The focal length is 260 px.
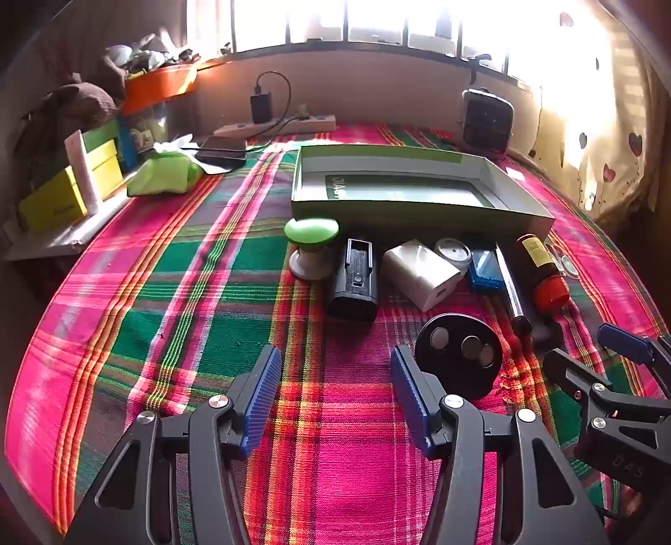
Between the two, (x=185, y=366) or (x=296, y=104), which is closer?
(x=185, y=366)

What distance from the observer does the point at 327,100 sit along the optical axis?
51.2 cm

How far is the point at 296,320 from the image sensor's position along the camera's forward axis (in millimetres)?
143

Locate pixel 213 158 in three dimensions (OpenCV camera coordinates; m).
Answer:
(-0.165, -0.171, 0.293)

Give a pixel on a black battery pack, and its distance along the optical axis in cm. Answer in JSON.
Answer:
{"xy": [355, 281], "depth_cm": 13.7}

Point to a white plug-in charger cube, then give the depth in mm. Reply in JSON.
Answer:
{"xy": [422, 273], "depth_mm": 142}

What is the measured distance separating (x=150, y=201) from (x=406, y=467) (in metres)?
0.38

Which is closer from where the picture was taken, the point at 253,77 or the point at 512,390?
the point at 512,390

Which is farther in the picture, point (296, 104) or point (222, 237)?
point (296, 104)

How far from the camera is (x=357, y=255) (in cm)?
15.0

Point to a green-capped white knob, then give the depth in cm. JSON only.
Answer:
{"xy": [311, 247], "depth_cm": 15.3}

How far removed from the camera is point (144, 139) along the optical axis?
404 millimetres

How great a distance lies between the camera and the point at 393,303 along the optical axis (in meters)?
0.15

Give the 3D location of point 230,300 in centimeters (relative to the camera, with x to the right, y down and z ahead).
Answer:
(-6.5, 1.0, 15.2)

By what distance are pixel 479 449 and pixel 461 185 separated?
1.015ft

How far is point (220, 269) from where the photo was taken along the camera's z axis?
0.566 feet

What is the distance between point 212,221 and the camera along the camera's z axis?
0.717 ft

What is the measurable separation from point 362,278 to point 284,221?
0.11 m

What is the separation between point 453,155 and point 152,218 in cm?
37.3

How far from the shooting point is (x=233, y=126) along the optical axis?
456 millimetres
